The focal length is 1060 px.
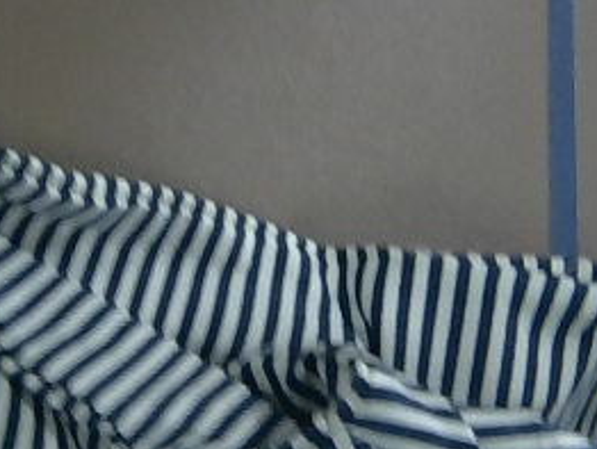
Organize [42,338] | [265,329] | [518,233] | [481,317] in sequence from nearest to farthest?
[42,338], [265,329], [481,317], [518,233]

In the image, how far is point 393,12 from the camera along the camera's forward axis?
0.319 metres

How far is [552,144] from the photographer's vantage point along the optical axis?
13.02 inches

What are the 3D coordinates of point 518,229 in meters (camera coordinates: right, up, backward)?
(0.063, -0.001, -0.316)

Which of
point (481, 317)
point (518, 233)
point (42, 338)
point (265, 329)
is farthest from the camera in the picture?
point (518, 233)

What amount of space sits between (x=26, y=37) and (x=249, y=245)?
79 mm

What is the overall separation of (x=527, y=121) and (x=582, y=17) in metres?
0.049

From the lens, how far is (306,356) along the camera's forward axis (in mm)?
267

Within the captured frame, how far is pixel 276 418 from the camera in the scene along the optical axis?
26.2 centimetres

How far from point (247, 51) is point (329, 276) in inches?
2.62

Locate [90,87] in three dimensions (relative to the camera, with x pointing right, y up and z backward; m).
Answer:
(-0.054, 0.036, -0.272)

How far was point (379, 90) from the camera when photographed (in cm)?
30.9

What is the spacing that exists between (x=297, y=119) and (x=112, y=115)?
0.053 m

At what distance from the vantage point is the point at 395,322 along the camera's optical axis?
283 mm

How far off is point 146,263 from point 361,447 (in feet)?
0.219

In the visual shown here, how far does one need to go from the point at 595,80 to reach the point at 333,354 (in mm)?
140

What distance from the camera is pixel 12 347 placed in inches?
9.44

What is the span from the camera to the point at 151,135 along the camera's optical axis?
0.903 ft

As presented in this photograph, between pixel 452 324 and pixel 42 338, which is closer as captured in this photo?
pixel 42 338

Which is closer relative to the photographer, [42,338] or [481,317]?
[42,338]

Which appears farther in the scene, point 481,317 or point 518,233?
point 518,233

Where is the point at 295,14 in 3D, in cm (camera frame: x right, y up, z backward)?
(-0.1, 6.0, -30.4)

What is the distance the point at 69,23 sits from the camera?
0.274 metres
